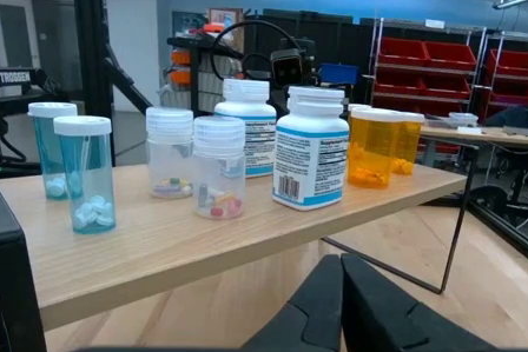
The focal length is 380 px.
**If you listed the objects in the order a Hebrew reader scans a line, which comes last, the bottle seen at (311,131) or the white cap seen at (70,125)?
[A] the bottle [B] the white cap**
B

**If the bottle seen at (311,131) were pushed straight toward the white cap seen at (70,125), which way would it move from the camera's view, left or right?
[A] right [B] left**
B

